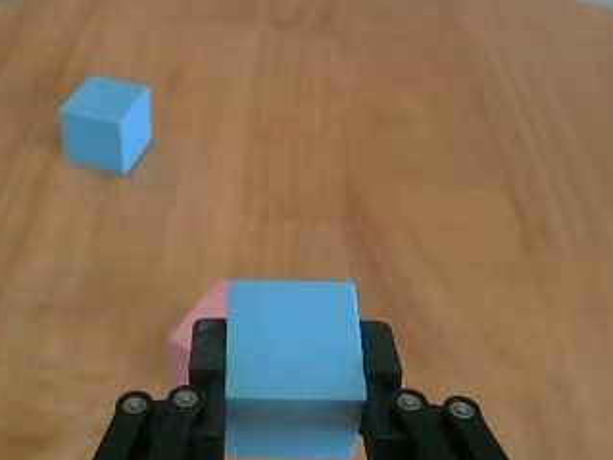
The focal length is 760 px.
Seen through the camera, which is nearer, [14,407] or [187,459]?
[187,459]

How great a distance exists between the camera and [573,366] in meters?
0.289

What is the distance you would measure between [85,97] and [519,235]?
0.200 metres

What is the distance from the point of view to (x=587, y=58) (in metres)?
0.455

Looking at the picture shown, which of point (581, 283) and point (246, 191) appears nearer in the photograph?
point (581, 283)

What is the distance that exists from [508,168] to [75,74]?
22.8 cm

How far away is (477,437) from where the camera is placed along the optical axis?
14.2 centimetres

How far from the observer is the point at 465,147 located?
0.381 meters

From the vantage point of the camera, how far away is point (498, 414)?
27.1cm

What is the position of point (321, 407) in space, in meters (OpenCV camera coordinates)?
(0.003, 0.035, 0.157)

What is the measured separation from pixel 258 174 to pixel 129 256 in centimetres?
7.6

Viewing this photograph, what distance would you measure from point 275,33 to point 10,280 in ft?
0.756

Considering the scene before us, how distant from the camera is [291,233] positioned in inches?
12.79

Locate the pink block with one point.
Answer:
(214,303)

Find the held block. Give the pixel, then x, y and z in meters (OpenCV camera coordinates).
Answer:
[294, 362], at (-0.003, 0.027, 0.159)

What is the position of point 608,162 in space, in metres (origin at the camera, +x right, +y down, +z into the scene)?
(0.146, -0.034, 0.381)

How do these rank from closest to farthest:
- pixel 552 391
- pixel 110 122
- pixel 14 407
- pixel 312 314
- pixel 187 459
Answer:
pixel 187 459 → pixel 312 314 → pixel 14 407 → pixel 552 391 → pixel 110 122

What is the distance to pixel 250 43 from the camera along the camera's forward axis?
1.429 ft

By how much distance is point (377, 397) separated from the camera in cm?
15.7
